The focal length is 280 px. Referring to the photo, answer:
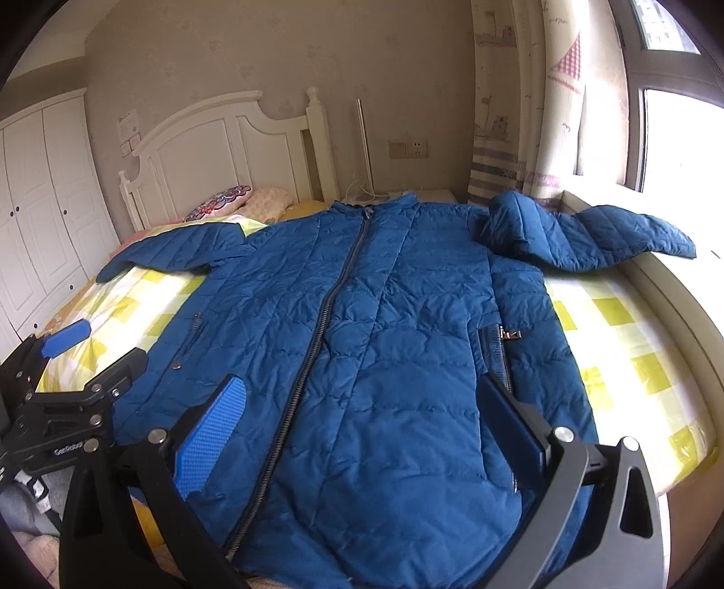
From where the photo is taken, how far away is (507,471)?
5.92 inches

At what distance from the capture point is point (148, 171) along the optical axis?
1.246 metres

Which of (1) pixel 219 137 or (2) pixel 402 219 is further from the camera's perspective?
(1) pixel 219 137

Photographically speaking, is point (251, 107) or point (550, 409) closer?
point (550, 409)

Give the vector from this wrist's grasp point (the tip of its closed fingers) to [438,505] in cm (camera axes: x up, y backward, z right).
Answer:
(-9.0, -0.5, 4.6)

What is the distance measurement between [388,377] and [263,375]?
12.2 centimetres

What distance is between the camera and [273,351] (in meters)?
0.281

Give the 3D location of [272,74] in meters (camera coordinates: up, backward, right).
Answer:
(1.060, -0.960, -0.423)

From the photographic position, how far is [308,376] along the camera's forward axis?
246 mm

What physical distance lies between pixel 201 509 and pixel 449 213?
22.78 inches

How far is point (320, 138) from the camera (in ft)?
3.646

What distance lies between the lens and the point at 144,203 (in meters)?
1.388

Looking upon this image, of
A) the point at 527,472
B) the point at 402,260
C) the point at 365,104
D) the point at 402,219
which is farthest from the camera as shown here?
the point at 365,104

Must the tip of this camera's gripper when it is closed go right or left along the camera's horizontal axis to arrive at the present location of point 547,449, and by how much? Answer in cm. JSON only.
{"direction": "right", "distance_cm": 5.1}

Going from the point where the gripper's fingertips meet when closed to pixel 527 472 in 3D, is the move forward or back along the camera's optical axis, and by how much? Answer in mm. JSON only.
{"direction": "back", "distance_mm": 68}

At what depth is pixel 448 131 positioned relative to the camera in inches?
41.45

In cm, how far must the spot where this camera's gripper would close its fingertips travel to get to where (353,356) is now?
13.1

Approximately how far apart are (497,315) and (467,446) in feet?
0.509

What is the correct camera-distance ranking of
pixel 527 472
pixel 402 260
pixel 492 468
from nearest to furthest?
pixel 527 472 → pixel 492 468 → pixel 402 260

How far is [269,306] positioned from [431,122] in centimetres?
113.9

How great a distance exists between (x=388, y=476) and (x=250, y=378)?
6.47 inches

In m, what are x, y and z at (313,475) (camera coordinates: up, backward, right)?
(-0.120, -0.162, -0.033)

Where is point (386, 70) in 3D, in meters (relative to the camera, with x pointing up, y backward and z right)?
(0.997, -0.919, 0.106)

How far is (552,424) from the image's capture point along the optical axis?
0.166m

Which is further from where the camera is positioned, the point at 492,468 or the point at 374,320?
the point at 374,320

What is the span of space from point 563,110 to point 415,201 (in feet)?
1.337

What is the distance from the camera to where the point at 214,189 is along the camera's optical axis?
4.281 feet
